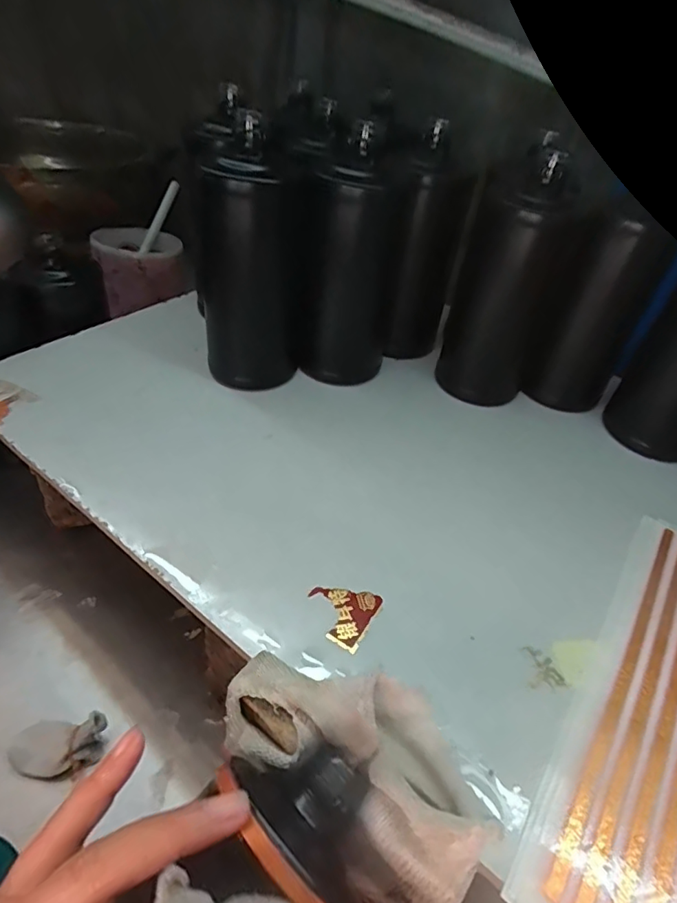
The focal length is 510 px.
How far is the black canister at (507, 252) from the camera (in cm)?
43.3
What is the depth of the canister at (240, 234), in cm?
40.3
